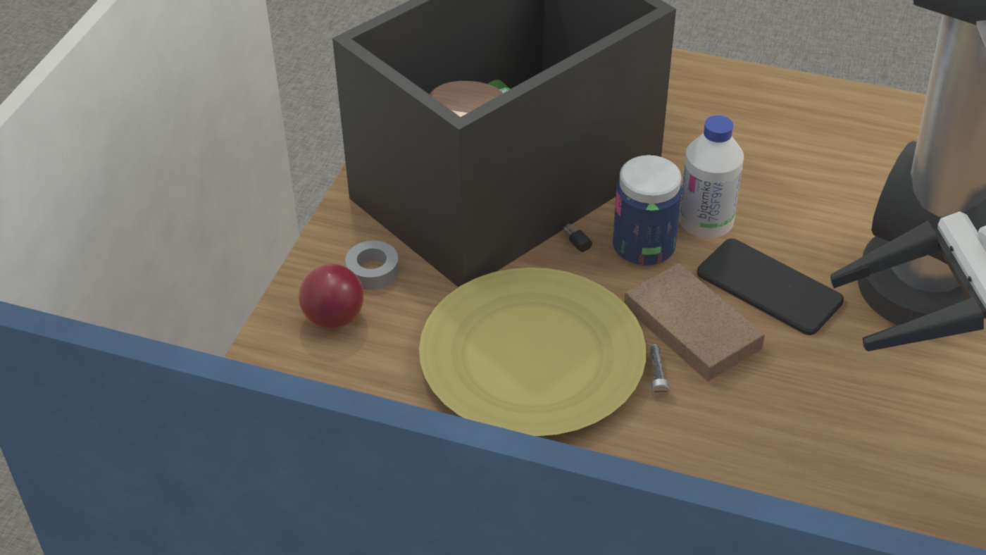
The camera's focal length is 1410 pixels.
Q1. Distance from the phone @ (770, 286) to the point at (136, 432)?
(A) 0.73 m (B) 0.34 m
A1. A

Q2. Camera distance of the bolt @ (659, 382)?
(A) 1.38 m (B) 0.89 m (C) 0.57 m (D) 0.37 m
A2. A

Q3. In the actual world, the bolt @ (659, 382) is how far from the bottle @ (711, 180)?
(A) 0.03 m (B) 0.24 m (C) 0.12 m (D) 0.06 m
A3. B

Q4. How far from the camera would you say the point at (103, 179) is?
(A) 1.01 m (B) 1.66 m (C) 0.37 m (D) 0.61 m
A4. B

